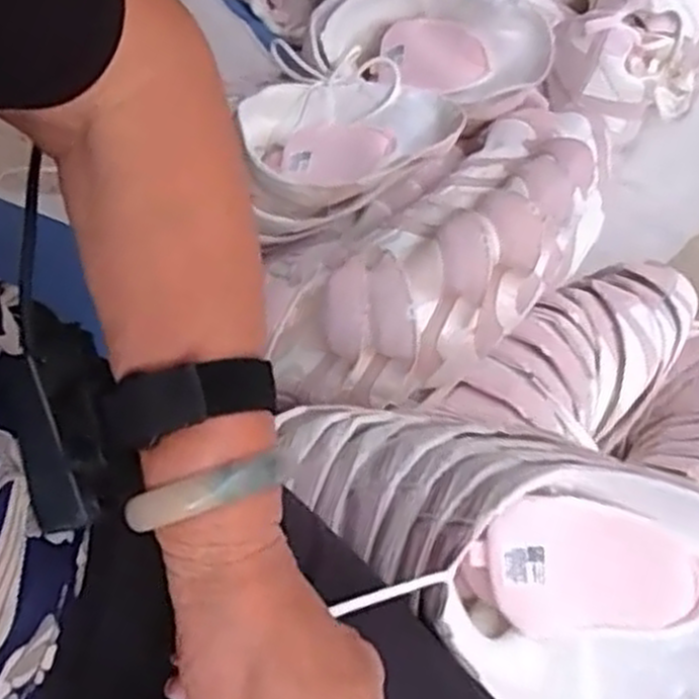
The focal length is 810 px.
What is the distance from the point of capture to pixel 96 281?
0.988ft

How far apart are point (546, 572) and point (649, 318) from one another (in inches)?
14.63

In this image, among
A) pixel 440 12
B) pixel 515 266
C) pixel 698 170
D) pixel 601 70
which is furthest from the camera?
pixel 698 170

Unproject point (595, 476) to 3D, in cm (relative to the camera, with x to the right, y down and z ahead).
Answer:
(12.2, 6.2, 42.1)

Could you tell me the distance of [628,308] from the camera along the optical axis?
76.9 centimetres

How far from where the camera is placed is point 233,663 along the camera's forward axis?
0.936ft

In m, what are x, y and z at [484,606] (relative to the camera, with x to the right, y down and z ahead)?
(0.080, 0.152, 0.514)

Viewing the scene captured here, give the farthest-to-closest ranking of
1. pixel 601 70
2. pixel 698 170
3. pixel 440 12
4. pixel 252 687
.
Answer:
1. pixel 698 170
2. pixel 601 70
3. pixel 440 12
4. pixel 252 687

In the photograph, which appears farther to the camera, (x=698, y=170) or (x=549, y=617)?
(x=698, y=170)

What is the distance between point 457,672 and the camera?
1.350 ft

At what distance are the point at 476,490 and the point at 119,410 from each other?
20.4cm

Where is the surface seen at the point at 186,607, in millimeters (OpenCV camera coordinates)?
(-57, 89, 292)

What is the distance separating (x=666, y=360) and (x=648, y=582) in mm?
360

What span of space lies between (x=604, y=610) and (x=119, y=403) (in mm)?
311

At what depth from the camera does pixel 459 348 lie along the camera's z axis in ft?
2.105

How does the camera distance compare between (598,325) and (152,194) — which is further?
(598,325)

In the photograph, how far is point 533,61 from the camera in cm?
70.1

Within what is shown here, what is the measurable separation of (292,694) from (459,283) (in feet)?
1.188

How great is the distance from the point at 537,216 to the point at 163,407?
387 millimetres

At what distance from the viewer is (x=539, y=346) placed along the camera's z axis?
71.3cm

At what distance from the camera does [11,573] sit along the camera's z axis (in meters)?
0.304

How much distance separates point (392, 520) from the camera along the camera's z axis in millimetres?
460

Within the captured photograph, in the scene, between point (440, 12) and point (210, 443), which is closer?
point (210, 443)
